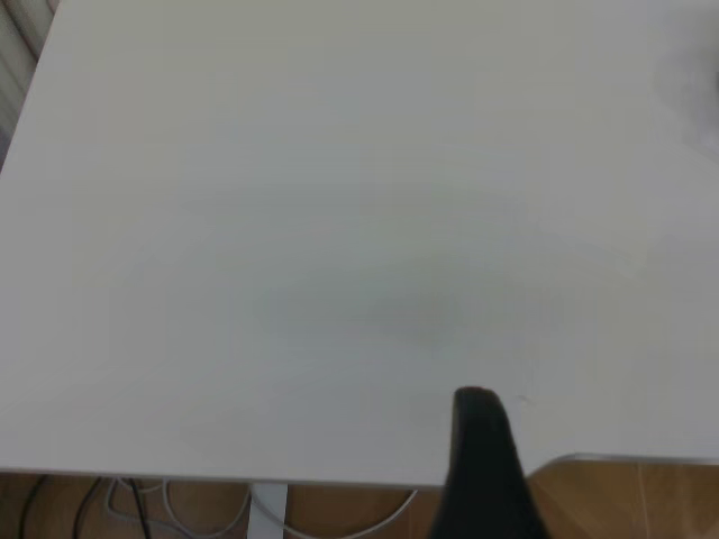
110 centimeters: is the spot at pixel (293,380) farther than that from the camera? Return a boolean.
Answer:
false
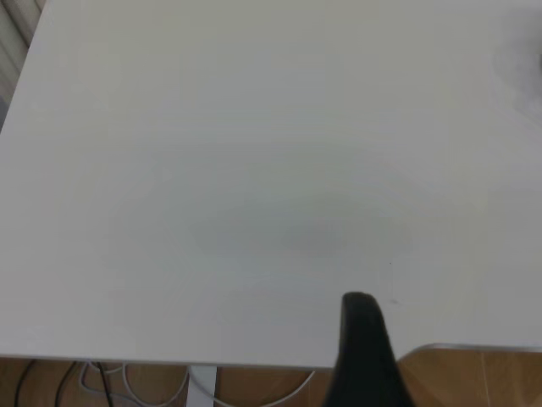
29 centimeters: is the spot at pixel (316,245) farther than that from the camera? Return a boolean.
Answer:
true
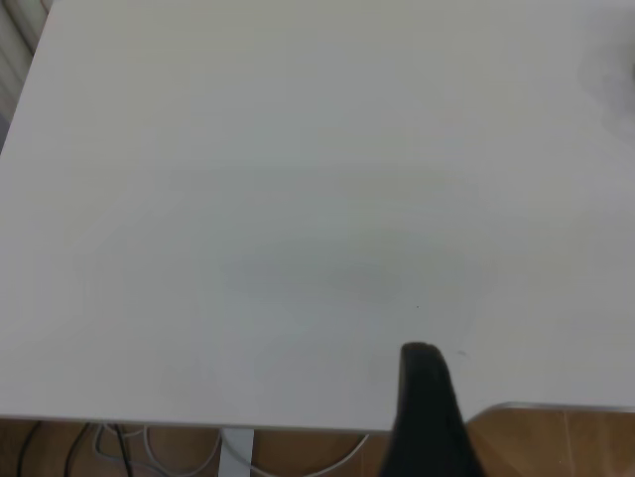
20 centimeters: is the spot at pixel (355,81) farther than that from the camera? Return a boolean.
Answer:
true
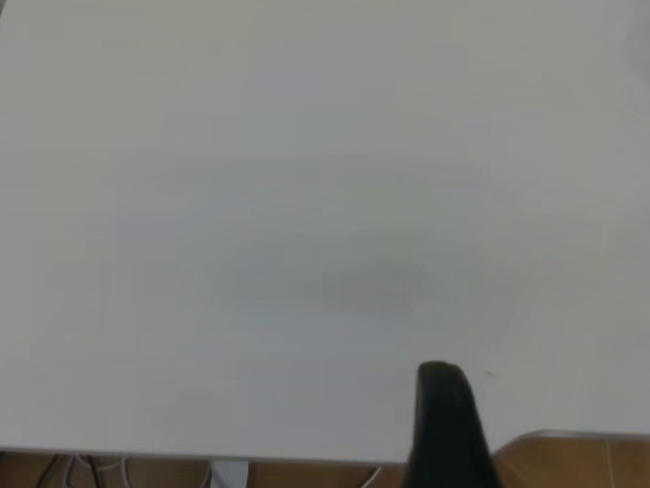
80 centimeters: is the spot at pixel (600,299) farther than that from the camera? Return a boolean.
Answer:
false
